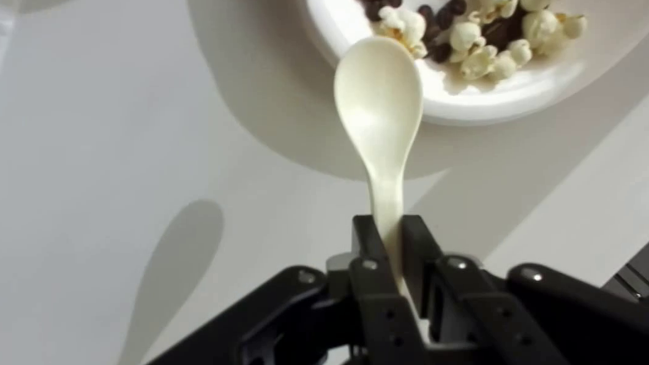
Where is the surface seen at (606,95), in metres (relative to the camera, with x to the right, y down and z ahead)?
(0.171, -0.052, 0.280)

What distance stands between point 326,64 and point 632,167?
232 mm

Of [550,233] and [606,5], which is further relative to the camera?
[550,233]

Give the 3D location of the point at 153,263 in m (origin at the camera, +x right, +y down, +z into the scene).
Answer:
(-0.095, 0.045, 0.246)

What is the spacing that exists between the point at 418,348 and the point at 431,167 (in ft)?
0.632

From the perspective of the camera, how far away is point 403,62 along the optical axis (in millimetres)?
175

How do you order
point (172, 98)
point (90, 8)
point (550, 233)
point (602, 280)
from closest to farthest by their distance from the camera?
point (90, 8), point (172, 98), point (550, 233), point (602, 280)

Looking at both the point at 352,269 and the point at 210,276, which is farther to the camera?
the point at 210,276

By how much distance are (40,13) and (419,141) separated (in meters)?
0.192

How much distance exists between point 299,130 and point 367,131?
0.223ft

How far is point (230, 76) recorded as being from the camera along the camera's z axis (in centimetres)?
21.4

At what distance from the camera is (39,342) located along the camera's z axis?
0.249 m

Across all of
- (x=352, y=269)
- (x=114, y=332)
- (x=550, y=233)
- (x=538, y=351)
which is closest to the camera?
(x=538, y=351)

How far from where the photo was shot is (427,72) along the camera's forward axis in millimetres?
224

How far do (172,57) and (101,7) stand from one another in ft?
0.110

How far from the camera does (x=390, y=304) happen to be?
10.1cm

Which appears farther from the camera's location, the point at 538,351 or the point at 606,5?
the point at 606,5

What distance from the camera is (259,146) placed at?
23.4 cm

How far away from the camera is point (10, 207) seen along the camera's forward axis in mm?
212

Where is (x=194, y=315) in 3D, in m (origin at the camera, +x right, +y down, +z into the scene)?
(-0.079, 0.081, 0.269)

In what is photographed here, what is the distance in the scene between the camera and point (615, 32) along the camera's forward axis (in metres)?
0.240

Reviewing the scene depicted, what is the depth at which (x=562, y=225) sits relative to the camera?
322 millimetres

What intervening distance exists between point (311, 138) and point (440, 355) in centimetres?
16.1
